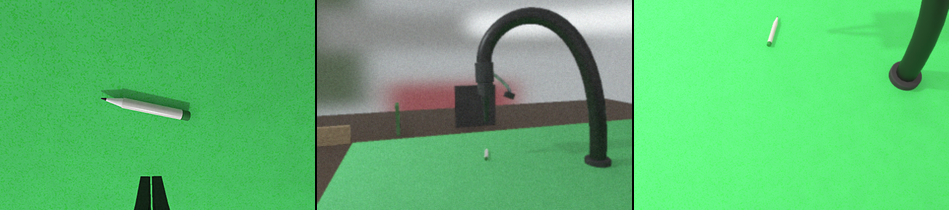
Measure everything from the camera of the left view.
Query: How far does the marker sit from the gripper fingertips?
Result: 123 millimetres
